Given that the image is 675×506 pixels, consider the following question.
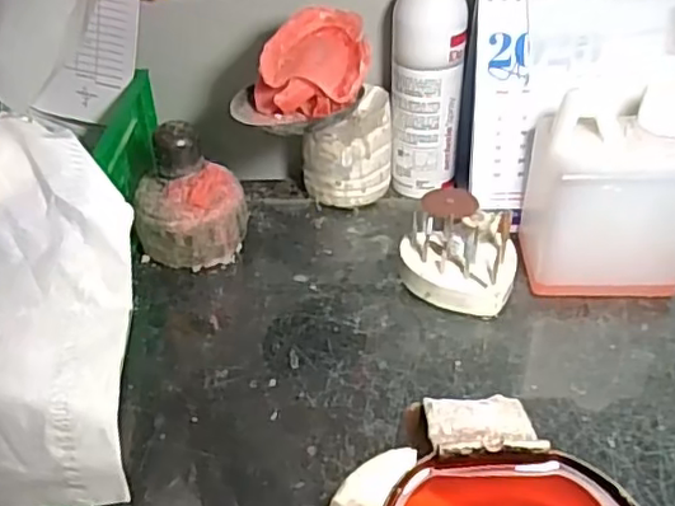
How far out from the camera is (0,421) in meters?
0.282

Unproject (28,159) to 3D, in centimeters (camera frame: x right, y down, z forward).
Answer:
(-14.0, -4.2, 33.0)

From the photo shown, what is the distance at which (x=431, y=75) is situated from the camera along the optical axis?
0.496 meters

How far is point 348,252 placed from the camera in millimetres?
507

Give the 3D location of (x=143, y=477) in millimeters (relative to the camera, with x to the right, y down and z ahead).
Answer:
(-98, 114, 370)

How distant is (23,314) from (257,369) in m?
0.151

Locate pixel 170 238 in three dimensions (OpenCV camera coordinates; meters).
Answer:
(-0.109, -0.010, 0.481)

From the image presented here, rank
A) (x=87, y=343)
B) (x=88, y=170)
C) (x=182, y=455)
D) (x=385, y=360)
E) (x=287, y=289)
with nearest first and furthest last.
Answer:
(x=87, y=343), (x=88, y=170), (x=182, y=455), (x=385, y=360), (x=287, y=289)

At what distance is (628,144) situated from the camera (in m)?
0.419

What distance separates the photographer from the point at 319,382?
1.374 feet

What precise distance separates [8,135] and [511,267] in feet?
0.949

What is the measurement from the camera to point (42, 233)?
326 millimetres

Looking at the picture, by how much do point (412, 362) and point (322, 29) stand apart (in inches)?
8.25

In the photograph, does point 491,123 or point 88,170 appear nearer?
point 88,170

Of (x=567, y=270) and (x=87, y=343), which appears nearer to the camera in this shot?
(x=87, y=343)

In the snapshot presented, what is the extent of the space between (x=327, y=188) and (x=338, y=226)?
0.029 m

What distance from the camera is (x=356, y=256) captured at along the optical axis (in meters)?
0.505

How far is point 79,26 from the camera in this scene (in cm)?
47.7

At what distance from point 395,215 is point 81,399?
12.17 inches

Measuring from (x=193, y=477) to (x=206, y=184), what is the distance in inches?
7.58

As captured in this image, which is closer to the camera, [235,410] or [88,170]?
[88,170]

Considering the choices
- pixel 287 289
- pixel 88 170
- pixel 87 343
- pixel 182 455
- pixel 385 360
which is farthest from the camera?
pixel 287 289

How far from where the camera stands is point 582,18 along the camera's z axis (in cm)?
46.7
